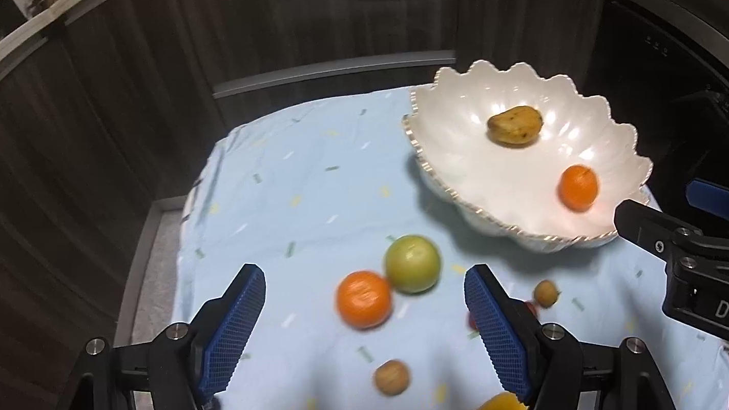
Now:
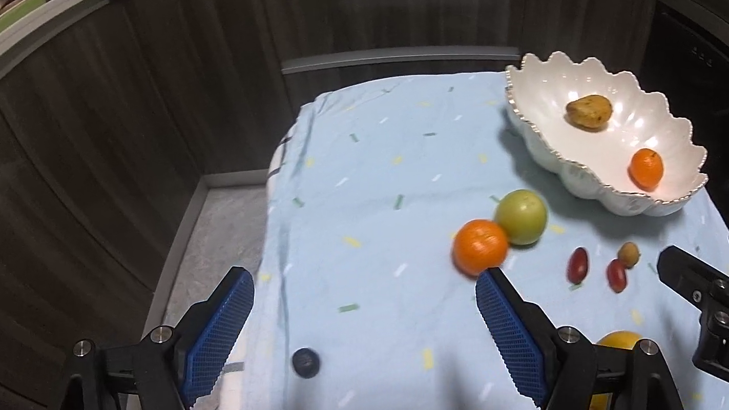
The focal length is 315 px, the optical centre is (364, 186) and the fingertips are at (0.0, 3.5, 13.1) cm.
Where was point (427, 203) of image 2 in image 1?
[320, 247]
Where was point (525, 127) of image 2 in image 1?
[419, 163]
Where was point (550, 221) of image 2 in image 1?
[451, 262]
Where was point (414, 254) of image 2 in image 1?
[303, 303]
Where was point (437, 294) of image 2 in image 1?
[323, 345]
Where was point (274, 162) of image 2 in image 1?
[186, 207]
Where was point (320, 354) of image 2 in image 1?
[220, 399]
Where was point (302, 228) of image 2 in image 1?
[203, 279]
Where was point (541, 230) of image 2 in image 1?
[436, 275]
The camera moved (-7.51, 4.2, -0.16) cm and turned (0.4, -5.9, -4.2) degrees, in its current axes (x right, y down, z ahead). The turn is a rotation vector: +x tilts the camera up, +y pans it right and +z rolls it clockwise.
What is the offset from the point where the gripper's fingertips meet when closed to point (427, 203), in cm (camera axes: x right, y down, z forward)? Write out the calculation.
Same point in image 1: (320, 247)
Lens distortion: small
With the camera's turn undone = (320, 247) rotated by (-0.4, 5.9, 4.2) degrees = (348, 247)
Disparity in x = 348 - 427 = -79 px
Pixels from centre = 348 - 364 = -16 px
Depth = (focal length × move right - pixels from centre × move ahead) / disparity = (315 × (-7.51) - (-16) × (-0.16)) / (-79) = (-2365.65 - 2.56) / (-79) = -2368.21 / (-79) = 30.0 cm
Right of the camera = (x - centre x) × depth / focal length = (427 - 364) × 30.0 / 315 = 6.0 cm
Down from the camera = (y - centre y) × depth / focal length = (203 - 186) × 30.0 / 315 = 1.6 cm
Offset = (right, down, depth) - fingertips = (6.0, 1.6, 30.0) - (0.0, 3.5, 13.1) = (6.0, -1.9, 16.9) cm
Would closing now pinch that exact spot? no
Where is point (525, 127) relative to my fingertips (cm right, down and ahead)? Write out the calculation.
Same point in image 1: (419, 163)
Lens distortion: too large to triangulate
Depth by eye ≈ 26.5 cm
Right of the camera ≈ 15.1 cm
Down from the camera ≈ -5.5 cm
Offset = (right, down, depth) - fingertips = (15.1, -5.5, 26.5) - (0.0, 3.5, 13.1) = (15.1, -9.0, 13.4) cm
Would closing now pinch that exact spot? no
